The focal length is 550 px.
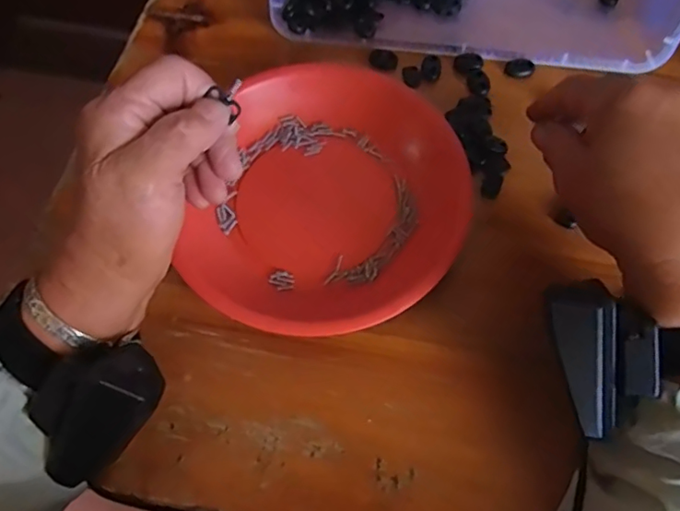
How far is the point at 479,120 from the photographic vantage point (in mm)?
398

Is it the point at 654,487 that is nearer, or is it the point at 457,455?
the point at 654,487

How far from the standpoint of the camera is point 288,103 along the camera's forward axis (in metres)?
0.403

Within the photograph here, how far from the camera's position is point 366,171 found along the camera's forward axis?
395 mm

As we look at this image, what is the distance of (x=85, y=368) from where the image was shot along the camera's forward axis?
0.782 ft

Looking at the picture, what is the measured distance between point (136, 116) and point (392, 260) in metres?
0.177

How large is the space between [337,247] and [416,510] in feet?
0.577

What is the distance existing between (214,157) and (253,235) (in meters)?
0.097

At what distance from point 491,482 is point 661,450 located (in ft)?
0.303

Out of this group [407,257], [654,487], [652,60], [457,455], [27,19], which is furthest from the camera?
[27,19]

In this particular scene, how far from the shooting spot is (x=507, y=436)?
30.8 centimetres

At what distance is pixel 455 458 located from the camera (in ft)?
1.006

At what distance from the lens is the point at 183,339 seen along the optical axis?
1.109 feet

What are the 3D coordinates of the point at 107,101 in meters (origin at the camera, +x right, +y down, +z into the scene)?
(-0.101, -0.066, 0.239)

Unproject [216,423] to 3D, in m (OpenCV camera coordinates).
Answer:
(-0.072, 0.097, 0.319)

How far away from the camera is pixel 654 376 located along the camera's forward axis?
0.239 m

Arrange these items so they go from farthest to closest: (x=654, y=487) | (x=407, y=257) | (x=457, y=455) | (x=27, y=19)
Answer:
(x=27, y=19)
(x=407, y=257)
(x=457, y=455)
(x=654, y=487)

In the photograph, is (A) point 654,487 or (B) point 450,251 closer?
(A) point 654,487

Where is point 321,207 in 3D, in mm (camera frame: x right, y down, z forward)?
(-13, -34, 393)

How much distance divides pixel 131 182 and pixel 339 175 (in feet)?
0.622

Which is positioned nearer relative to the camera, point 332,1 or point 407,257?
point 407,257

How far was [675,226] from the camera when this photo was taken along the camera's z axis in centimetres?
24.6

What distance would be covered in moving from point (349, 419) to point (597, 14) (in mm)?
379
